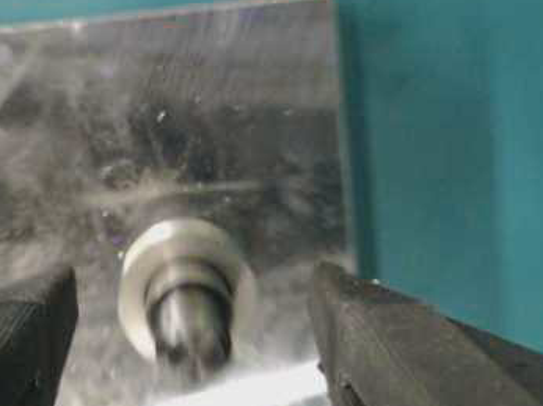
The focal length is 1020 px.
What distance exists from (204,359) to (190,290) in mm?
17

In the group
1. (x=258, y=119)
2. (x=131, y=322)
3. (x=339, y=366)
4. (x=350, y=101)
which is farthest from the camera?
(x=350, y=101)

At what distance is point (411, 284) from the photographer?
23.6 cm

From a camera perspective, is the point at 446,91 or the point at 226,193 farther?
the point at 446,91

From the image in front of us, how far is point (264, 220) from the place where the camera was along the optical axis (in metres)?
0.203

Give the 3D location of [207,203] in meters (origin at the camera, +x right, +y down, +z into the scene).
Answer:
(-0.012, 0.000, 0.201)

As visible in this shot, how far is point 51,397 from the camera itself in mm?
138

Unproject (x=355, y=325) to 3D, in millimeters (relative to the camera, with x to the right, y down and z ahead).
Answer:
(11, 16, 130)

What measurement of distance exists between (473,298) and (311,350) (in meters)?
0.049

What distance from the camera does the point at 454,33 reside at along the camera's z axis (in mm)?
226

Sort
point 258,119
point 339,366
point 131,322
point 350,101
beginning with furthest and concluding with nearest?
point 350,101, point 258,119, point 131,322, point 339,366

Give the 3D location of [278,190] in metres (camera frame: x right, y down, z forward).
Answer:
(0.001, -0.002, 0.202)

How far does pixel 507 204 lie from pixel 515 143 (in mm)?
14

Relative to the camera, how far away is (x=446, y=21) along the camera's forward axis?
226mm

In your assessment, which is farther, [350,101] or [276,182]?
[350,101]

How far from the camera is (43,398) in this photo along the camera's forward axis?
0.439ft

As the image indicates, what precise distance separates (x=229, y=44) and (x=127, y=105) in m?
0.023

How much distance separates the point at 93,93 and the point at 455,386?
114mm

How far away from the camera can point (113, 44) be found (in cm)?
19.3

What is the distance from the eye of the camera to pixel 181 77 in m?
0.196

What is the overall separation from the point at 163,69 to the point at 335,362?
7.5 cm

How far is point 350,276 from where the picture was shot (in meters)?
0.142

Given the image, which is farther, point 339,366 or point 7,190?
point 7,190
